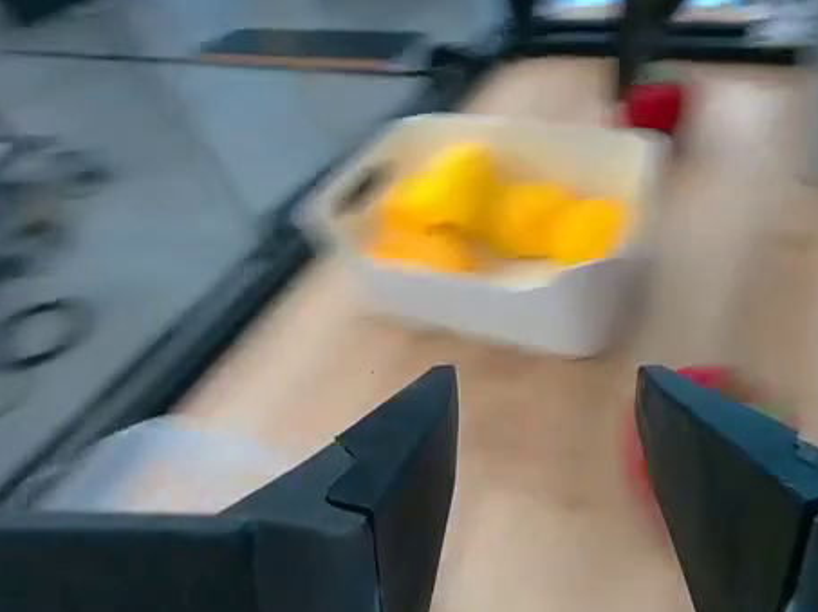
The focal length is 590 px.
how far till the fingertips are even with the white basket located at [544, 309]
Answer in centimeters. Number only.
=> 20.4
Say whether the yellow fruit located at [531, 204] is less than 70 cm from the pincer tips.
=> yep
